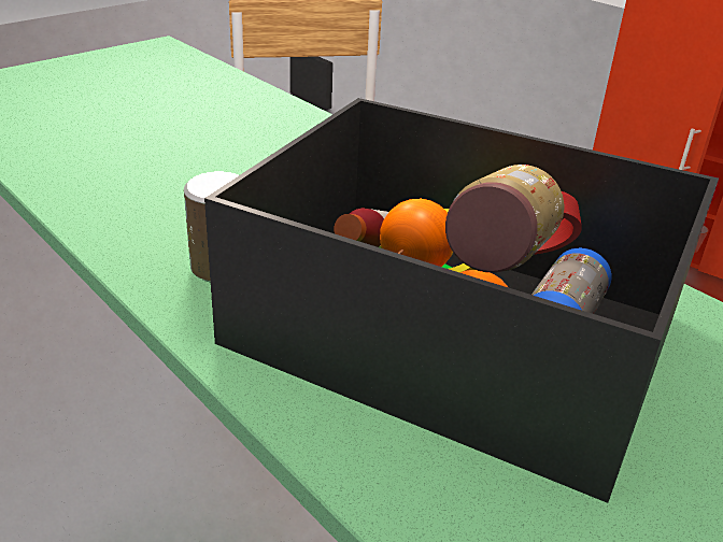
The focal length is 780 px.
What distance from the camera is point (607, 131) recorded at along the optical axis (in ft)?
8.580

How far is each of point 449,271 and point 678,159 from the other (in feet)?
6.495

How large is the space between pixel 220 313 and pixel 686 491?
44.9 cm

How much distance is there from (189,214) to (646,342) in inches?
19.59

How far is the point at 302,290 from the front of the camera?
0.707 meters

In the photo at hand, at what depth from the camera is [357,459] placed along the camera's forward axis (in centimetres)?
68.1

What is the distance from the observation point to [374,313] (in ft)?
2.227

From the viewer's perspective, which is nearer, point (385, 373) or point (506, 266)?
point (506, 266)

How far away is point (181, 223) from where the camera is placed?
1007mm

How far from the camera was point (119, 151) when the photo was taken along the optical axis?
1.182 metres

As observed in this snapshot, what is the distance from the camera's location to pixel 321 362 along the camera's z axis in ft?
2.430

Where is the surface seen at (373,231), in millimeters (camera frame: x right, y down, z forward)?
(13, -41, 811)

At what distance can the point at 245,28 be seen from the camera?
214.4 cm

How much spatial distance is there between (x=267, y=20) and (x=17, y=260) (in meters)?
1.155

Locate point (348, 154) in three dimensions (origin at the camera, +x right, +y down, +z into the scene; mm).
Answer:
(-16, -140, 941)

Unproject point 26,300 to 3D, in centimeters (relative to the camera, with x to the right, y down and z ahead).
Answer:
(-102.3, 9.0, 234.5)

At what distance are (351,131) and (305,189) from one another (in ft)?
0.360

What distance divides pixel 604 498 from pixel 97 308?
195.0cm

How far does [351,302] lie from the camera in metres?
0.686
